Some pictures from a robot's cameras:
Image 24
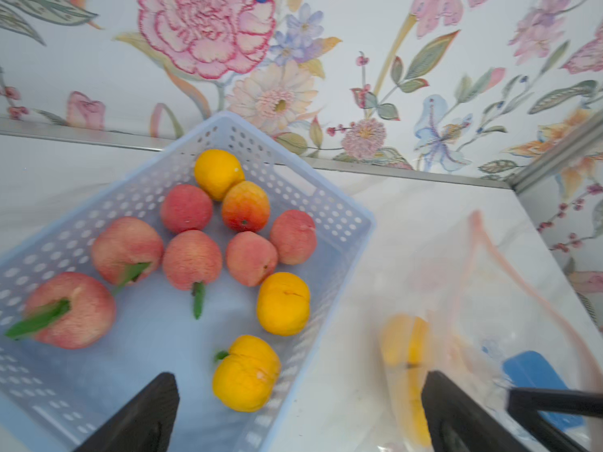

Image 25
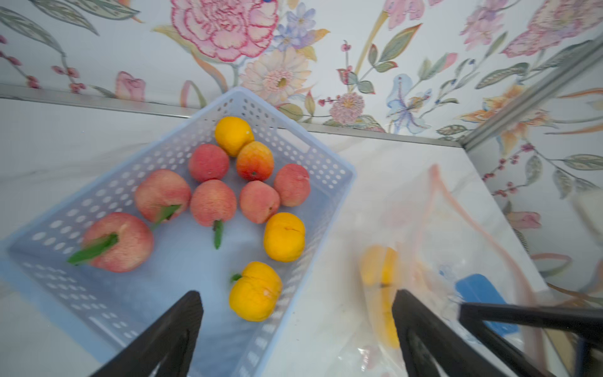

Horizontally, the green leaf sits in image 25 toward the left.
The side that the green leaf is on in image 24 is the left.
